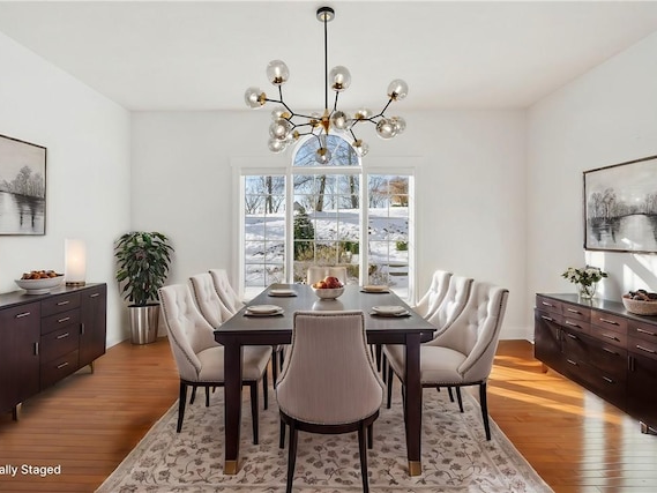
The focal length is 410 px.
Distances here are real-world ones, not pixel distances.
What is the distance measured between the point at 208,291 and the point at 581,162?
3.90 m

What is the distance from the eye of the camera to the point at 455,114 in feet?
17.4

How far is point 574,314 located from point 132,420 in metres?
3.61

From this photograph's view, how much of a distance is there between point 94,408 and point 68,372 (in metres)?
0.55

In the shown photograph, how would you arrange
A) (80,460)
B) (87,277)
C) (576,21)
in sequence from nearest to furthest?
(80,460) → (576,21) → (87,277)

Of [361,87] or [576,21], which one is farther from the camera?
[361,87]

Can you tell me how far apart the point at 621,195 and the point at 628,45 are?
1.27 m

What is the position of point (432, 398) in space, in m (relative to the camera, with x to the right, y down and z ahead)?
(0.85, 1.24, 3.34)

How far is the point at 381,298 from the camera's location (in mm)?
3292

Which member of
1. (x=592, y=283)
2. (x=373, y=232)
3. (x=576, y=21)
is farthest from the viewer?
(x=373, y=232)

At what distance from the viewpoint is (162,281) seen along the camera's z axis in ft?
16.8

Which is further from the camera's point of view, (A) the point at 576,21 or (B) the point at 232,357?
(A) the point at 576,21

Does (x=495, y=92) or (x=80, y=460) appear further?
(x=495, y=92)

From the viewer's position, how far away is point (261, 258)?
217 inches

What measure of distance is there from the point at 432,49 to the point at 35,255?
399cm

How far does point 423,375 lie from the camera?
8.38ft

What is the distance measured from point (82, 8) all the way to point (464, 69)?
3279 millimetres

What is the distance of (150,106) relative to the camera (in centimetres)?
516

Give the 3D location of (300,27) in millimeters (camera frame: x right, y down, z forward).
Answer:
(-215, -1695, 3156)

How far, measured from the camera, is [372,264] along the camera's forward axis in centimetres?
546

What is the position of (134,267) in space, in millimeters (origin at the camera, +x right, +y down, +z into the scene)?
(-2335, 250, 4895)

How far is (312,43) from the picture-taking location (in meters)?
3.42

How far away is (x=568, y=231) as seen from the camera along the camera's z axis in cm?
445
